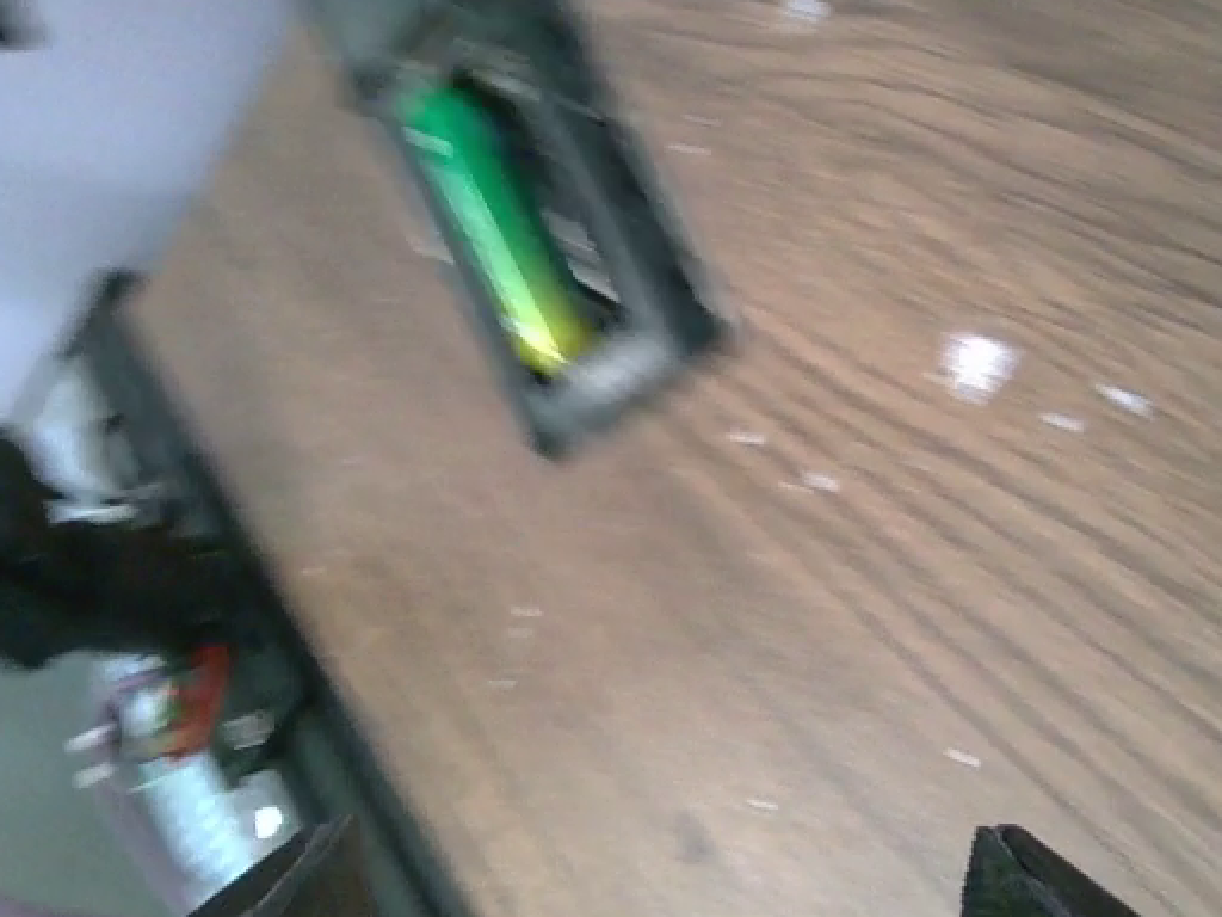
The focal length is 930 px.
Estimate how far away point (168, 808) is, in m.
0.456
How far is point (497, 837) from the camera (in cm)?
34.0
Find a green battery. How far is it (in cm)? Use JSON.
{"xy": [449, 130], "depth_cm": 11.9}
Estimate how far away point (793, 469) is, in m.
0.303
